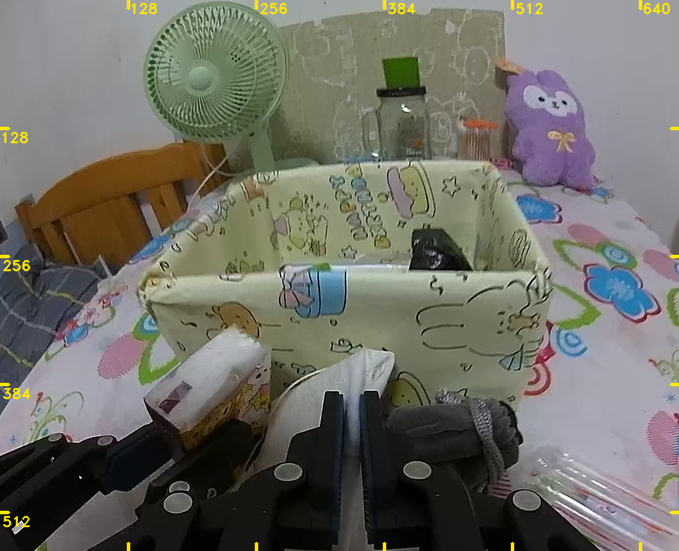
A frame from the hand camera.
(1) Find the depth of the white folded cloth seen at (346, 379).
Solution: approx. 127 mm
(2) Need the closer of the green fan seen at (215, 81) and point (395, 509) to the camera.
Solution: point (395, 509)
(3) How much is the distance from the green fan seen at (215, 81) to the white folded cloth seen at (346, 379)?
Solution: approx. 423 mm
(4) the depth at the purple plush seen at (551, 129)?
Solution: approx. 410 mm
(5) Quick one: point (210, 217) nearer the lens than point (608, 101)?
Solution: yes
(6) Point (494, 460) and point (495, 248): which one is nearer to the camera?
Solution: point (494, 460)
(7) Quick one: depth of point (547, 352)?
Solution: approx. 200 mm
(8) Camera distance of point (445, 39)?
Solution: approx. 479 mm
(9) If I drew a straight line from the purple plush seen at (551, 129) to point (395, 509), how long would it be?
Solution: approx. 526 mm
